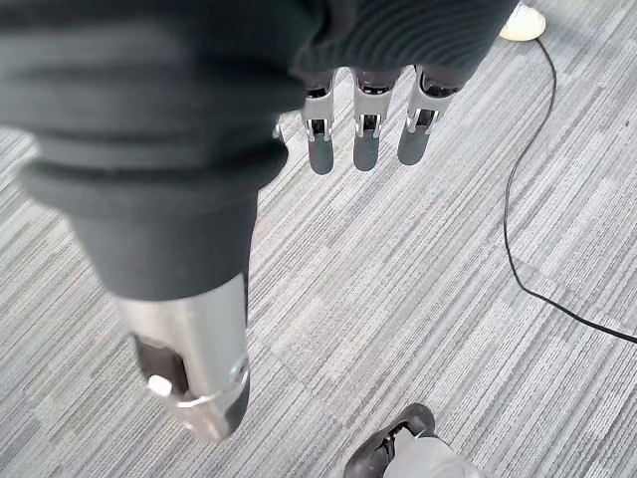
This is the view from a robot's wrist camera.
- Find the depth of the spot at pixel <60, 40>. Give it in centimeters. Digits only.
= 4.1
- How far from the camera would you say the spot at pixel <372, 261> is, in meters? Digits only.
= 0.603
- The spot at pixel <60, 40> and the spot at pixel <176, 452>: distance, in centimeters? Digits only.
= 64.8
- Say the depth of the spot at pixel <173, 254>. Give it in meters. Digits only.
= 0.061
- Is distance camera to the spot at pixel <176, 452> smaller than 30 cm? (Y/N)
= N
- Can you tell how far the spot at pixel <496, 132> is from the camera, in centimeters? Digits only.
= 65.1
